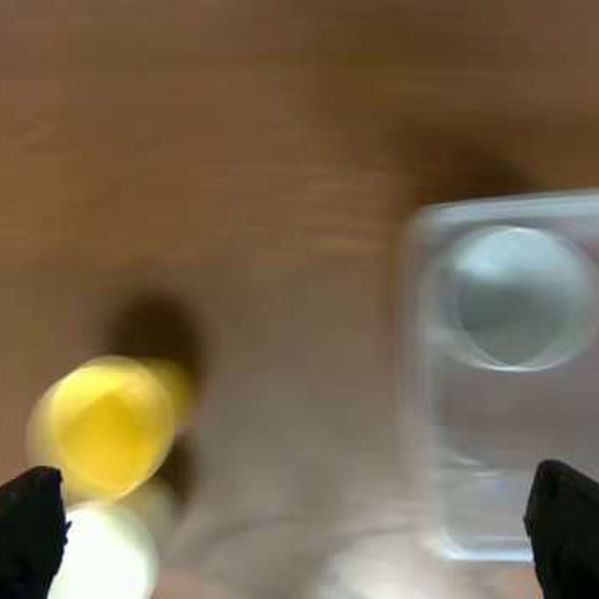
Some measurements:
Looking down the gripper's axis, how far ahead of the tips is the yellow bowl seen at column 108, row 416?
Roughly 18.8 cm

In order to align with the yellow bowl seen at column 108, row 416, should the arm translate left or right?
Left

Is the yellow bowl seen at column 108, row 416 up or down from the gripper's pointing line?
Down

